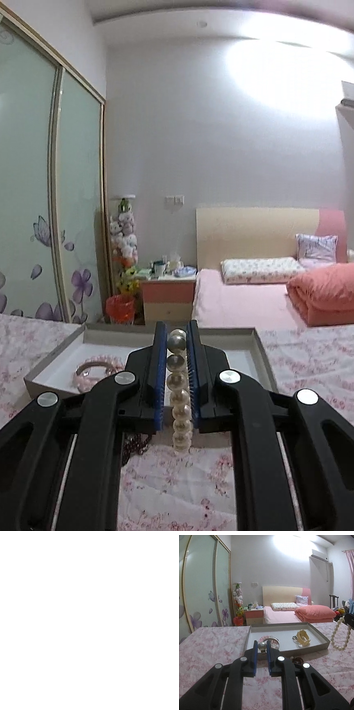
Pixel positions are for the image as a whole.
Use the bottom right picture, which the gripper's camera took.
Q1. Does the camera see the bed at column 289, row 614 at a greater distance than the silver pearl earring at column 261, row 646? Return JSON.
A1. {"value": true}

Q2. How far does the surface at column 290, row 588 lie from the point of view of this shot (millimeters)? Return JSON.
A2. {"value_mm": 2099}

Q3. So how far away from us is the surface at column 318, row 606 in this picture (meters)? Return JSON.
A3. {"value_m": 1.284}

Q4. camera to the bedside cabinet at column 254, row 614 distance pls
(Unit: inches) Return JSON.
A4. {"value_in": 78.5}

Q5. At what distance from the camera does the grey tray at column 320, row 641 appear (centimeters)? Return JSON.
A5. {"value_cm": 31.1}

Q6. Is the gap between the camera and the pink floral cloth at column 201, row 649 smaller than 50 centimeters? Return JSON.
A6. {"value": true}

